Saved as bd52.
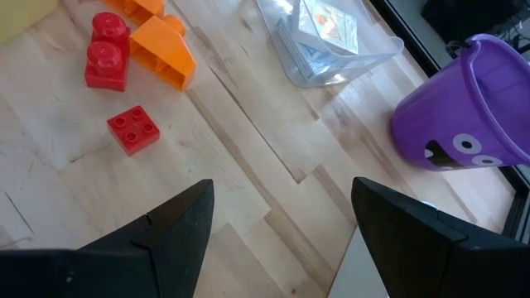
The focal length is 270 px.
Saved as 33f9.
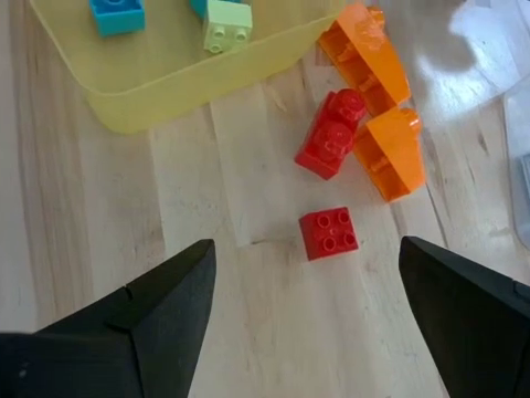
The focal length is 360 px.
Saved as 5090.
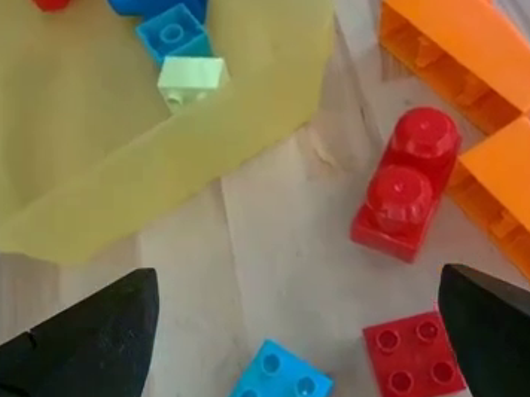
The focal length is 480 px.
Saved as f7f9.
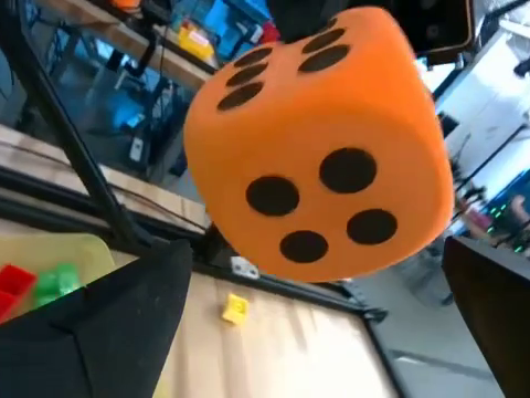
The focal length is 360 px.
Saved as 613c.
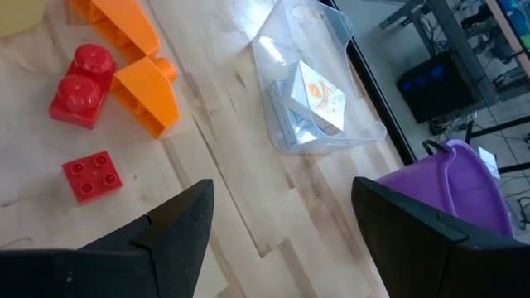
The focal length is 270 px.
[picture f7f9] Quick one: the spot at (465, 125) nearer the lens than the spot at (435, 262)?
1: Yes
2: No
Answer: 2
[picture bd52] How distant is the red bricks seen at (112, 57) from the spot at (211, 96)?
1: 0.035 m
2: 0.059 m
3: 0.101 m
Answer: 3
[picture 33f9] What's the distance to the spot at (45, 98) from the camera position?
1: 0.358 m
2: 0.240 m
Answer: 2
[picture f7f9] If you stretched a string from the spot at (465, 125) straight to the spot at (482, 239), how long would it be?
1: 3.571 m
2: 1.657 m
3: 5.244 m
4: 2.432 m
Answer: 2
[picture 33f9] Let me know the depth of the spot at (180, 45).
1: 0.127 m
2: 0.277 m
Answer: 2
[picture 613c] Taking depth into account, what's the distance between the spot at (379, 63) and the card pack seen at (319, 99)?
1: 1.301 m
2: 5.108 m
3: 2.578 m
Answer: 3
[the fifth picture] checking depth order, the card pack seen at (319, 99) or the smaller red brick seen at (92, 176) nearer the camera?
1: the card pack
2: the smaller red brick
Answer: 2
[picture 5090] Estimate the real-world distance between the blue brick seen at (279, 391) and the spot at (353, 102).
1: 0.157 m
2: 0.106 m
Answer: 1
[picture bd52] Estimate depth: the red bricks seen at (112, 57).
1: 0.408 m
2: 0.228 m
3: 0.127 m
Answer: 2
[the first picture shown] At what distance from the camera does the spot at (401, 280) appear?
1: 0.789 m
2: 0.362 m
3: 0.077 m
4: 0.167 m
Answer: 3
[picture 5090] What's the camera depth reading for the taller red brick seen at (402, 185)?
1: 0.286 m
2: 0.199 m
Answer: 2
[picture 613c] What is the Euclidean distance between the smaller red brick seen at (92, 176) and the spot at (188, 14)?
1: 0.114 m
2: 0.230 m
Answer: 2
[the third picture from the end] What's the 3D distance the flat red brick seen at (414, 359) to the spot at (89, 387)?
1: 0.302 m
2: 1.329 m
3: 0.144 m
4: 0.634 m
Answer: 3
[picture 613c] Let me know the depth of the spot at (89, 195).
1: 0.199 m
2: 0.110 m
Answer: 1
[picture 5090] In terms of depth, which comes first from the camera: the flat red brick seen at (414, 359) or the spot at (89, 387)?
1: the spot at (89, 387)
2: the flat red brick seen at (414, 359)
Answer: 1
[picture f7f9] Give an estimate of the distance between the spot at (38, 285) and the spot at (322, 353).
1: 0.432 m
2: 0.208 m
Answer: 1
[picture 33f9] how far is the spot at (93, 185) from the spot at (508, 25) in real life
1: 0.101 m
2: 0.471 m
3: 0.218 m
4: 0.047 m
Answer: 2
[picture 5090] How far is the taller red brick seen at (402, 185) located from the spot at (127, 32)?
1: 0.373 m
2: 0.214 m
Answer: 2
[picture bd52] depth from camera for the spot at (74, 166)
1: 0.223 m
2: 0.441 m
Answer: 1
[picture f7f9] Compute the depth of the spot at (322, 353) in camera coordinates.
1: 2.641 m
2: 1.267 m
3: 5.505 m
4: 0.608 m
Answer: 4
